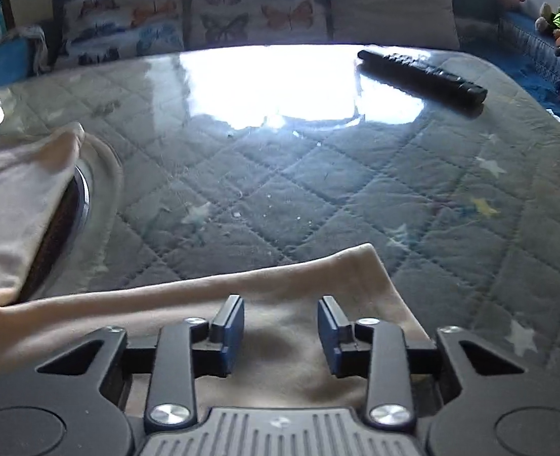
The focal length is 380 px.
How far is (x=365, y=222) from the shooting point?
0.233m

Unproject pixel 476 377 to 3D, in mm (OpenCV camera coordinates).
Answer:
(38, 30, 62)

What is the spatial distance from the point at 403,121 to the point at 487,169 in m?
0.092

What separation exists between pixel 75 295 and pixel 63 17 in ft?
6.049

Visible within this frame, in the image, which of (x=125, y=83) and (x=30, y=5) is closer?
(x=125, y=83)

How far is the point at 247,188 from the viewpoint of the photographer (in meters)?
0.257

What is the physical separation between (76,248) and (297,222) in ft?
0.474

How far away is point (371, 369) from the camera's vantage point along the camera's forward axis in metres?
0.073

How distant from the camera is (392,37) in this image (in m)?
1.451

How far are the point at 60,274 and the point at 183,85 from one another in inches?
10.31

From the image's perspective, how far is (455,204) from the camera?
0.801 ft

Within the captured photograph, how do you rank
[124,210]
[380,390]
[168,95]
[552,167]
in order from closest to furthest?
[380,390] < [124,210] < [552,167] < [168,95]

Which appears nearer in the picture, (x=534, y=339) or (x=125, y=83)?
(x=534, y=339)

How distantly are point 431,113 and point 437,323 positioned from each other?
239 millimetres

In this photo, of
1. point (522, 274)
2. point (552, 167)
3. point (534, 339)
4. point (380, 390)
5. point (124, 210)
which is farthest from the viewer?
point (552, 167)

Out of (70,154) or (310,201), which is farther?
(70,154)

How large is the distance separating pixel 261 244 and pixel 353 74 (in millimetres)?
278

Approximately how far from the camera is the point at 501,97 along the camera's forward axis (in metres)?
0.379

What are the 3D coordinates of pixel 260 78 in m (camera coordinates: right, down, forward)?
(-0.021, -0.166, 0.394)

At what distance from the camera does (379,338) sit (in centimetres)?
8.6

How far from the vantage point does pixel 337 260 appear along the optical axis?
18.7 cm

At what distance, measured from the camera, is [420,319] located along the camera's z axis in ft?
0.595

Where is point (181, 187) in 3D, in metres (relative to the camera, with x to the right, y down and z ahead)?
(-0.069, -0.029, 0.259)
